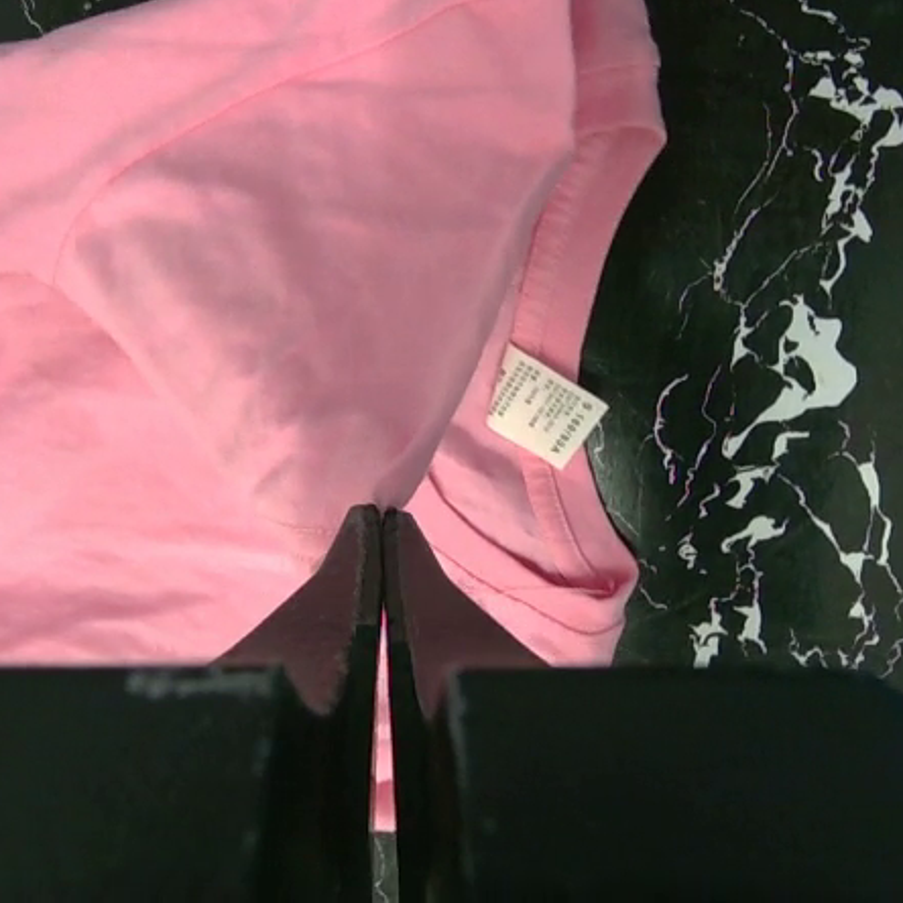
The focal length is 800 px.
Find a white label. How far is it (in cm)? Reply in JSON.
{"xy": [539, 409], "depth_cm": 28.1}
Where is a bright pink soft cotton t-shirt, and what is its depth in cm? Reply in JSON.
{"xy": [137, 291], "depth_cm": 25.5}
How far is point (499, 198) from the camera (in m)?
0.23
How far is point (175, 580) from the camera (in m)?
0.34
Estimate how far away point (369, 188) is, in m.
0.24
